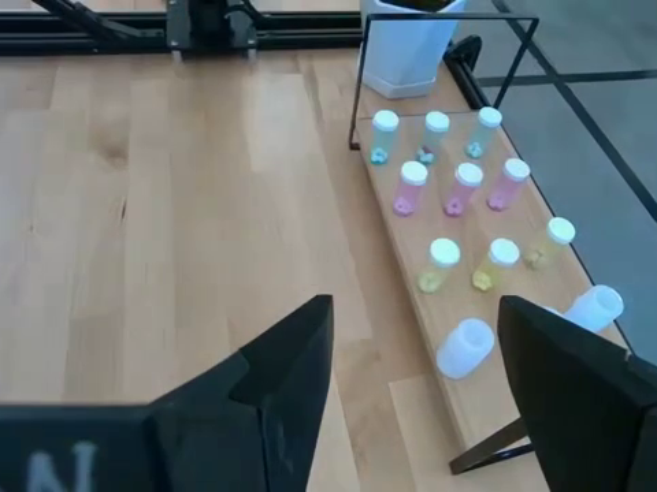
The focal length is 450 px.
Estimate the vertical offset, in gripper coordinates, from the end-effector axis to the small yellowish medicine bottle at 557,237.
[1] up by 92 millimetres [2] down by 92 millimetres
[2] down by 92 millimetres
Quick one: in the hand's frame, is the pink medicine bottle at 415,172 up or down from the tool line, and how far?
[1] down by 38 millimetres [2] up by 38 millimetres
[1] down by 38 millimetres
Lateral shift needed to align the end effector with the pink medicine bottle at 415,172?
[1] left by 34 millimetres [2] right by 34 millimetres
[2] right by 34 millimetres
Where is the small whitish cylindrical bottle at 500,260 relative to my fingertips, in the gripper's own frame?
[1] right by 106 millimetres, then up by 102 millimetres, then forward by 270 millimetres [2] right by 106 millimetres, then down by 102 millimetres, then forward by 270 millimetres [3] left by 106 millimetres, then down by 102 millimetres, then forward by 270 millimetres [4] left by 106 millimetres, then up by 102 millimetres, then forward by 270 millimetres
[2] right by 106 millimetres, then down by 102 millimetres, then forward by 270 millimetres
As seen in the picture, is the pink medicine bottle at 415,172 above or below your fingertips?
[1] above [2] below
[1] above
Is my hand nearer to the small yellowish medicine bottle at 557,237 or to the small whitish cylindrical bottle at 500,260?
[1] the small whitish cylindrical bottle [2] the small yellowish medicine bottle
[1] the small whitish cylindrical bottle
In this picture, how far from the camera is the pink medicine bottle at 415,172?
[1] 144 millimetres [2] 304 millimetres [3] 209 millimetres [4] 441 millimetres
[4] 441 millimetres
